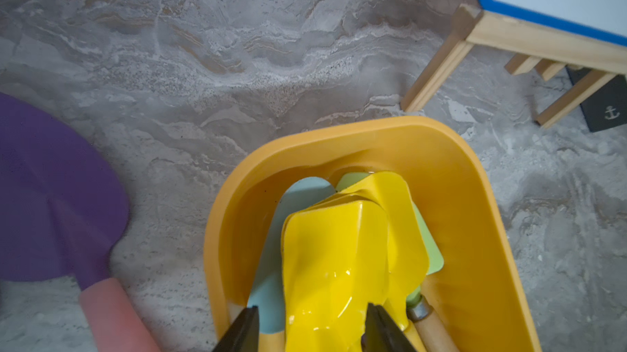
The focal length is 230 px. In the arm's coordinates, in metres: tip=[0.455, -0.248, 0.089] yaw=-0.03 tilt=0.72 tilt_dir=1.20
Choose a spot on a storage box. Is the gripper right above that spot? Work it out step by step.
Storage box: pixel (470, 193)
Going straight down, the gripper lands at: (307, 308)
Error right in the picture ~ 0.110 m
Error up in the picture ~ 0.053 m
Picture right, in the arm's axes = (cos(yaw), sin(yaw)) = (cos(-0.03), sin(-0.03)) = (1.000, -0.030)
Picture up, in the arm's axes = (-sin(yaw), cos(yaw)) = (0.030, 1.000)
Move = error right * picture right + error up * picture up = 0.110 * (1.000, -0.030) + 0.053 * (0.030, 1.000) = (0.112, 0.050) m
Goal = tip + move = (0.455, -0.248) + (0.112, 0.050) = (0.567, -0.198) m
Length of the move = sqrt(0.112**2 + 0.050**2) = 0.123 m
Lined up (within 0.02 m)? 0.123 >= 0.02, so no
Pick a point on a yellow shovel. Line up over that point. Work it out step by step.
Yellow shovel: pixel (330, 259)
Going straight down, the gripper lands at: (307, 308)
Error right in the picture ~ 0.009 m
Error up in the picture ~ 0.020 m
Picture right, in the arm's axes = (cos(yaw), sin(yaw)) = (cos(-0.03), sin(-0.03)) = (1.000, -0.030)
Picture up, in the arm's axes = (-sin(yaw), cos(yaw)) = (0.030, 1.000)
Move = error right * picture right + error up * picture up = 0.009 * (1.000, -0.030) + 0.020 * (0.030, 1.000) = (0.010, 0.020) m
Goal = tip + move = (0.455, -0.248) + (0.010, 0.020) = (0.465, -0.228) m
Length of the move = sqrt(0.010**2 + 0.020**2) = 0.022 m
Already lined up (within 0.02 m)? 0.022 >= 0.02, so no
